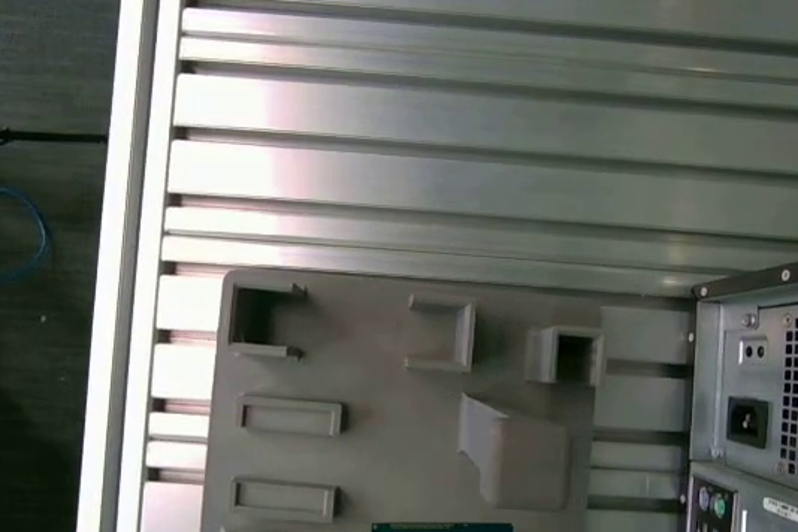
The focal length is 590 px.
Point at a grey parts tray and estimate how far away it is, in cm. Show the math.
Pixel: (375, 398)
Edge pixels: (210, 439), (587, 472)
Span in the image = √((587 - 210)² + (472 - 439)²) = 378 px
Actual span ≈ 21.7 cm
Distance from the camera = focal length · actual span / span in the image = 590 · 21.7 / 378 = 33.9 cm
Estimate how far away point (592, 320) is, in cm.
34.4
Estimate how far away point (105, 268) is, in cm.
34.2
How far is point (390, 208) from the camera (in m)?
0.348
